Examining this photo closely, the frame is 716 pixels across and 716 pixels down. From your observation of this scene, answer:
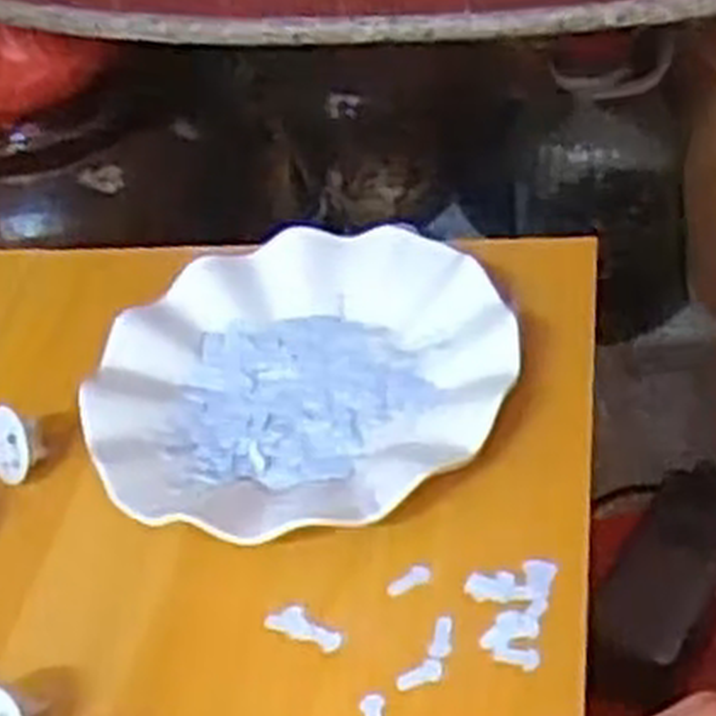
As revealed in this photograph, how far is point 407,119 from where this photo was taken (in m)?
1.31

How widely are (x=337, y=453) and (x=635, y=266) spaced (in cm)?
68.0

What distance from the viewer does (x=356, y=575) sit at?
19.20 inches

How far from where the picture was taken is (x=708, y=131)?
1042 mm

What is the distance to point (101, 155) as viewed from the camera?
1143mm

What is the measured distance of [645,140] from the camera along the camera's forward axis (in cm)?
106.3

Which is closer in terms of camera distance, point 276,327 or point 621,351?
point 276,327

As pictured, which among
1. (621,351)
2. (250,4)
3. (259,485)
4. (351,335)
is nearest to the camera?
(259,485)

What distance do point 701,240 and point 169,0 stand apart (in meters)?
0.57

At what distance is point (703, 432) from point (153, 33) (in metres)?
0.67

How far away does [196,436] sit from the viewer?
549 millimetres

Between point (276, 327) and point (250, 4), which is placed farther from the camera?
point (250, 4)

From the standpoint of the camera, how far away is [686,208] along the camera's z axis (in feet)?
3.65

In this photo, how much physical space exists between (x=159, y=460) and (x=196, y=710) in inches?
4.38

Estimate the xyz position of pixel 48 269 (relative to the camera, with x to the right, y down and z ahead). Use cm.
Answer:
(-16.5, -4.9, 68.8)

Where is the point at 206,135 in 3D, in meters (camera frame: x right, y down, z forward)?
(-0.142, -0.211, 1.182)

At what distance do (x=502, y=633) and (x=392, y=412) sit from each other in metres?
0.12

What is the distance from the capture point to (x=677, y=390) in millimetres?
1164

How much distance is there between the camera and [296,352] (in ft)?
1.93

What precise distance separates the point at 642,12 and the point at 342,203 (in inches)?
27.51

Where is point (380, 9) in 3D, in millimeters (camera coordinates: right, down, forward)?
(13, -209, 737)

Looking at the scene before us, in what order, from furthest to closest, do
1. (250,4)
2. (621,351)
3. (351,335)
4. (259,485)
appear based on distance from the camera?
(621,351), (250,4), (351,335), (259,485)
